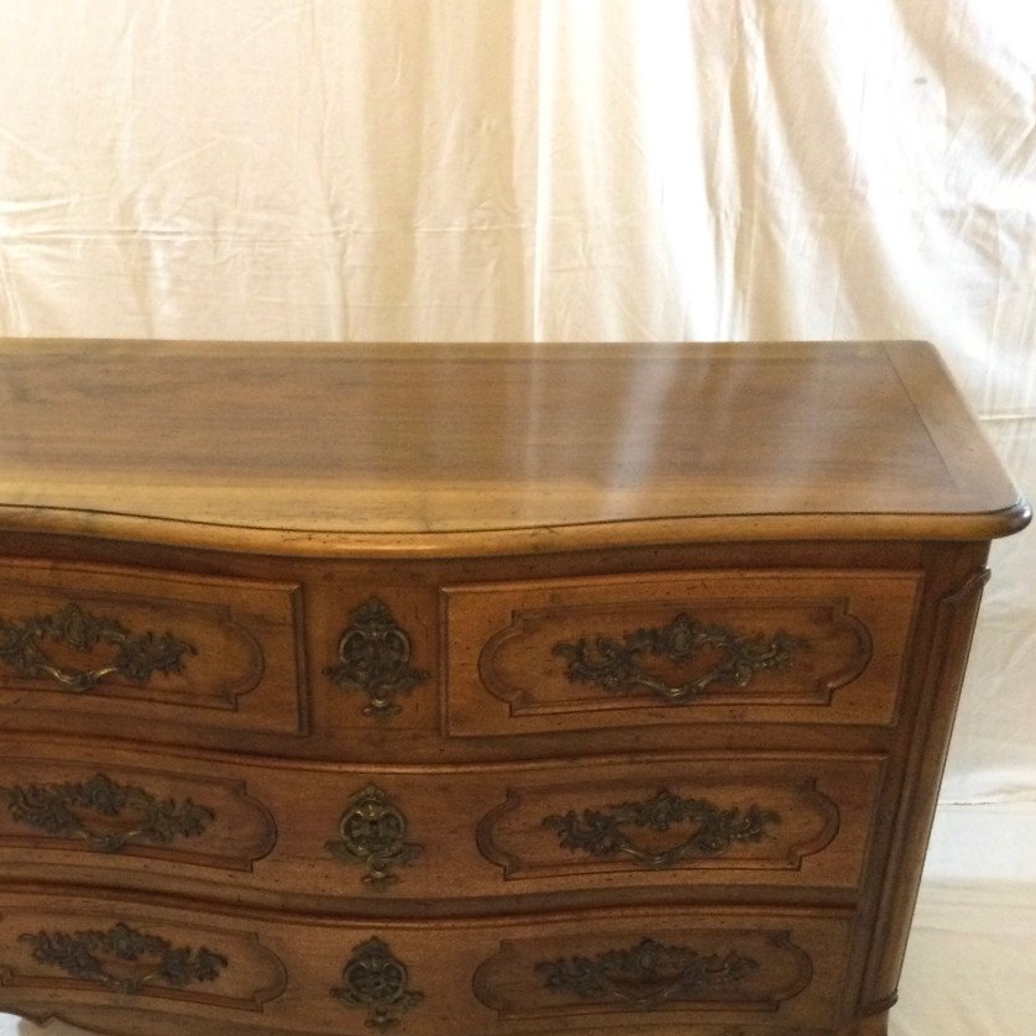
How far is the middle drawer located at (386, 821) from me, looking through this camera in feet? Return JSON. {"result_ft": 7.7}
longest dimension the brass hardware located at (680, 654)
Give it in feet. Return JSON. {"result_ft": 0.8}
